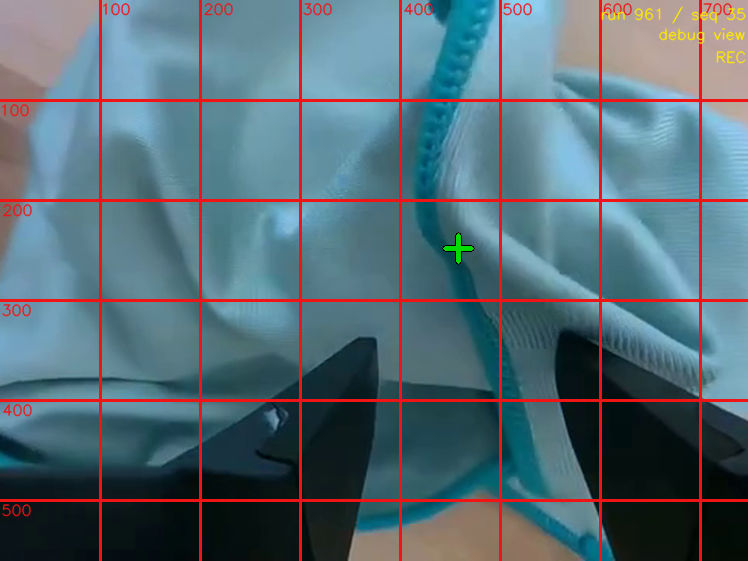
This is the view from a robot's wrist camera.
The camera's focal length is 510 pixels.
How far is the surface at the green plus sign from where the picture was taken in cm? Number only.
9.6
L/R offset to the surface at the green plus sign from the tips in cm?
left: 0.5
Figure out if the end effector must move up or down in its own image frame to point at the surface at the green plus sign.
up
